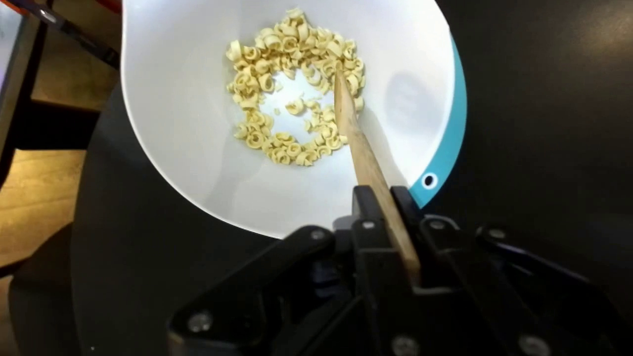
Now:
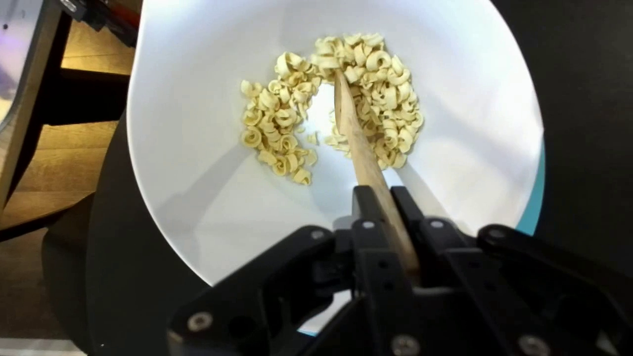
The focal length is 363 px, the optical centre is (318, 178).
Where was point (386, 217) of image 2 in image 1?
on the gripper
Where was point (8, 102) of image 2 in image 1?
out of view
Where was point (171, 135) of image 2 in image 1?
[155, 100]
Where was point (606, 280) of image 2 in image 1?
on the gripper
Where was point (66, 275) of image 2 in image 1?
[38, 320]
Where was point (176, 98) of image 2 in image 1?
[156, 69]
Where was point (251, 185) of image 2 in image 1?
[227, 153]
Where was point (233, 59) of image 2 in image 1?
[200, 42]
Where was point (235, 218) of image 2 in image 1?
[217, 174]
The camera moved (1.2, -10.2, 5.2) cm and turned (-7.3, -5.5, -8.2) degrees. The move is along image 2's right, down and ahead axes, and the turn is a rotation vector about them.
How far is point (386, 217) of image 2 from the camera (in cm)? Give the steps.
Same point in image 1: it moves with the camera, so can't triangulate
Depth ≈ 14.7 cm
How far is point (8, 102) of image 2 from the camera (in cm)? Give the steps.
Same point in image 1: out of view, so can't triangulate
Depth ≈ 42.0 cm
